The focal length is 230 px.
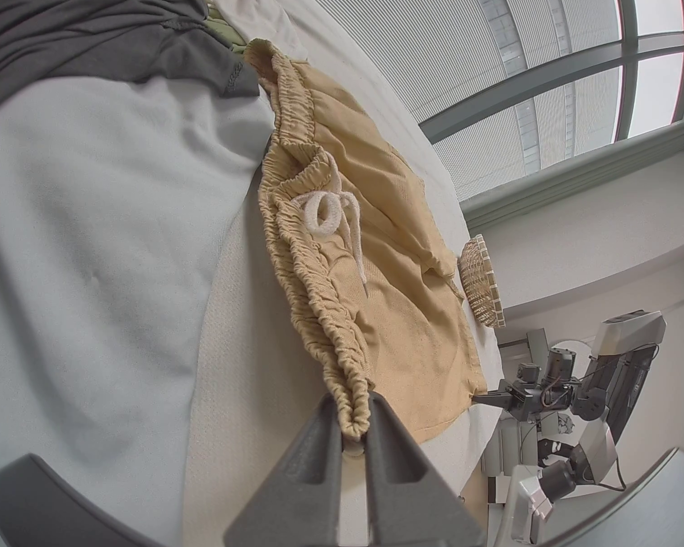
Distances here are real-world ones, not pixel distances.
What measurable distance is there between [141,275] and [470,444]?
53.2 centimetres

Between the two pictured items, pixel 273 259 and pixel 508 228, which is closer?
pixel 273 259

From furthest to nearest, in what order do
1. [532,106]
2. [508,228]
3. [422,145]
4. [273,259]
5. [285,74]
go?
1. [508,228]
2. [532,106]
3. [422,145]
4. [285,74]
5. [273,259]

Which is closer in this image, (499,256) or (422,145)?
(422,145)

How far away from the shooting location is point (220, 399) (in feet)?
0.321

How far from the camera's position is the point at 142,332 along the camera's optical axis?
0.238 feet

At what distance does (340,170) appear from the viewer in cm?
18.3

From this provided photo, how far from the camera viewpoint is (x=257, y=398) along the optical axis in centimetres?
11.2

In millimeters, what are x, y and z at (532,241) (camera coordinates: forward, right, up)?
(1634, 1623, 267)

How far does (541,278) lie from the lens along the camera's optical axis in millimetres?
1556

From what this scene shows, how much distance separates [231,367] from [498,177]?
2.074 meters

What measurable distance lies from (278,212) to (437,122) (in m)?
1.527

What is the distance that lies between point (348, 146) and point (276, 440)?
21.1cm

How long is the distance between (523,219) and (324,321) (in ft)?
7.642

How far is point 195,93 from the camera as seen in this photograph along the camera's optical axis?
10.0cm

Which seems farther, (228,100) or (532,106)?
(532,106)

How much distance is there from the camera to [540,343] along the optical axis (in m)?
1.695

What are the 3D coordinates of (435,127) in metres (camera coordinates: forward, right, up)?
(1.215, 0.565, 0.885)

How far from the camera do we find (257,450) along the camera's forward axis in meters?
0.100

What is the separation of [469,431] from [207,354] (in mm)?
474

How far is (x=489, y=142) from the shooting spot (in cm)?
126.0

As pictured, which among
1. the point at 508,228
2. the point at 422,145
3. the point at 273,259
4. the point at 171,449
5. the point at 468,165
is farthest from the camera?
the point at 508,228

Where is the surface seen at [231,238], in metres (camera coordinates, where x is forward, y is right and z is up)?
(0.129, -0.065, 0.020)
